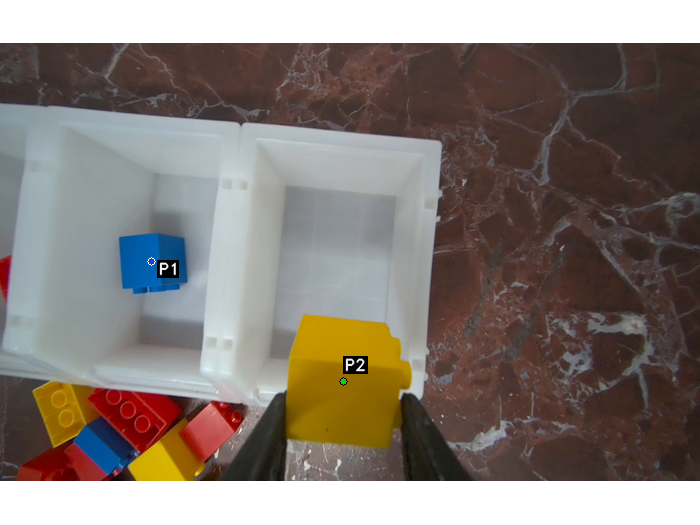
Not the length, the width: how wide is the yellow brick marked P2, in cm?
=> 4.2
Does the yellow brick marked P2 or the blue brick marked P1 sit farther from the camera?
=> blue brick
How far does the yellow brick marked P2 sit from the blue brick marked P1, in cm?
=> 18.8
